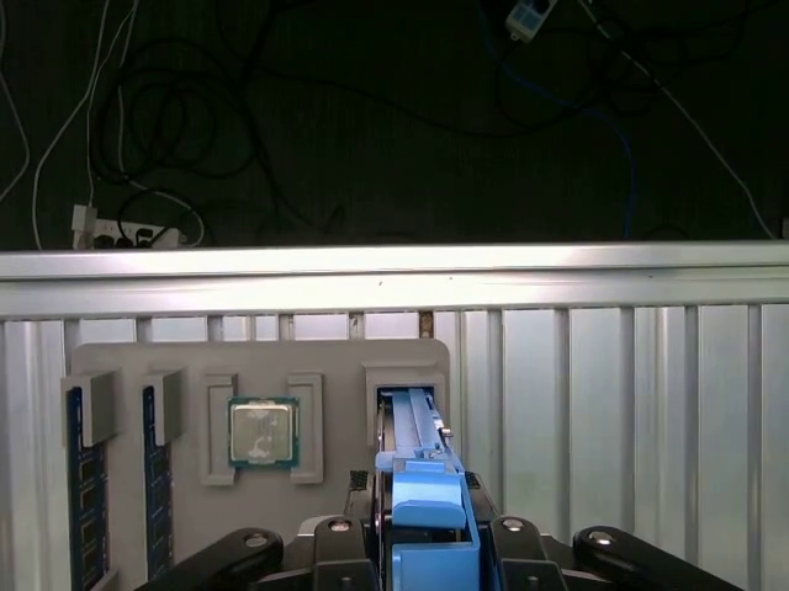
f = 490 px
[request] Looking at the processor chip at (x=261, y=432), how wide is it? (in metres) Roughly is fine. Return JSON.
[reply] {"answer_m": 0.04}
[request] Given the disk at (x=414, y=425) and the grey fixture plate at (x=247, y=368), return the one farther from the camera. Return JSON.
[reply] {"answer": "grey fixture plate"}
